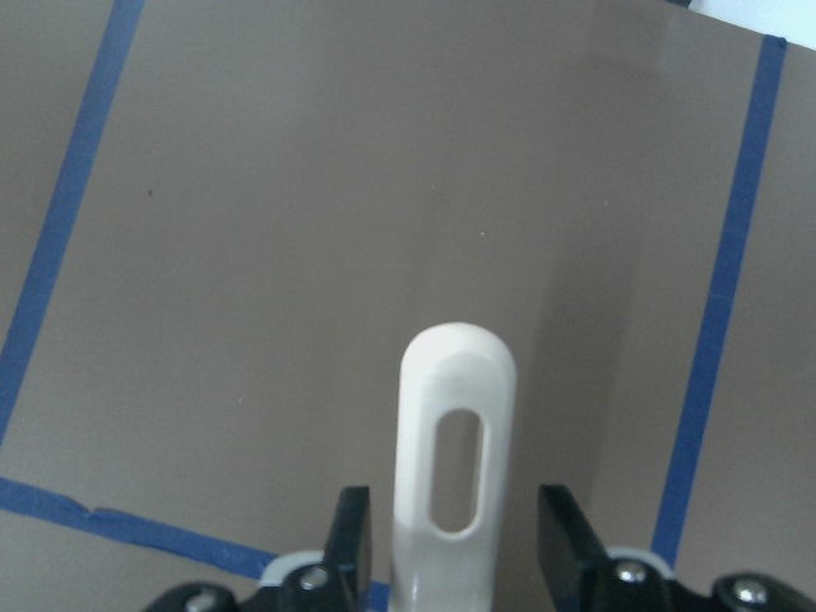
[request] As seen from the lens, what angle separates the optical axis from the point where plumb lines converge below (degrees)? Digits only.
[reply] 5
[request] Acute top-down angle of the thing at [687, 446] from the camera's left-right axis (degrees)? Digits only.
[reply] 75
